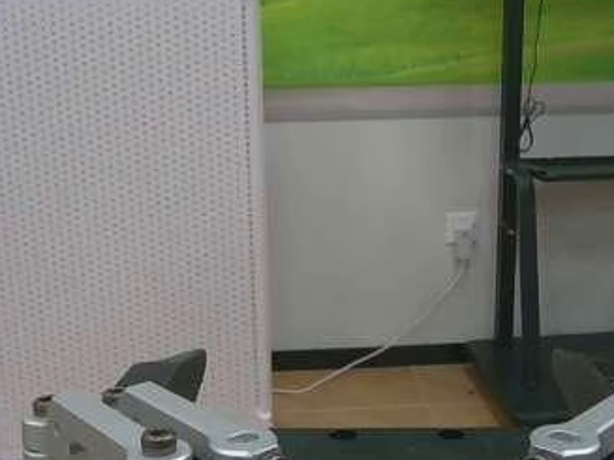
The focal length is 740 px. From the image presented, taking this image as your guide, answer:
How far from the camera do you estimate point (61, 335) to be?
1450 mm

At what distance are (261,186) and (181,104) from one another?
215 millimetres

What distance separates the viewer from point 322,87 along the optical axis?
1858mm

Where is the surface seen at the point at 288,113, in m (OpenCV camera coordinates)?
(-0.046, -0.296, 1.873)

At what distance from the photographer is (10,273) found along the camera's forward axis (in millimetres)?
1413

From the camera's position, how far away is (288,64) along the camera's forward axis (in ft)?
6.04

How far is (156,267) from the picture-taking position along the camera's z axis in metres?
1.42

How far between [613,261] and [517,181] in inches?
19.73

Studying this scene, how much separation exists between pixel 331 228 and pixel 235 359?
1.893 ft

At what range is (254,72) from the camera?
1.33 meters

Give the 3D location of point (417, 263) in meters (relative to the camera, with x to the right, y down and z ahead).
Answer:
(0.299, 0.090, 1.980)

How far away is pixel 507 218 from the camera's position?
1.81 meters

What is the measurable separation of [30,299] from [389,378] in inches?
37.51

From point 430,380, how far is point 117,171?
40.08 inches

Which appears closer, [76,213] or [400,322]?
[76,213]

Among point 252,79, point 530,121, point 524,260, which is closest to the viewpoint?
point 252,79

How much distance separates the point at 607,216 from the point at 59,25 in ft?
4.76

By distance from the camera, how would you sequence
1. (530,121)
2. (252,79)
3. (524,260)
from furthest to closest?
(530,121) → (524,260) → (252,79)

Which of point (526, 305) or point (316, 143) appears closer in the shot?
point (526, 305)

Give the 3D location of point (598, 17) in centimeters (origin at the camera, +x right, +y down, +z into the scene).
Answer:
(74.7, -54.4, 183.1)

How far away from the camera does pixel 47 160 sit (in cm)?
136.3

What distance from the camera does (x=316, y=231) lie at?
6.407ft

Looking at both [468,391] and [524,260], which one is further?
[468,391]
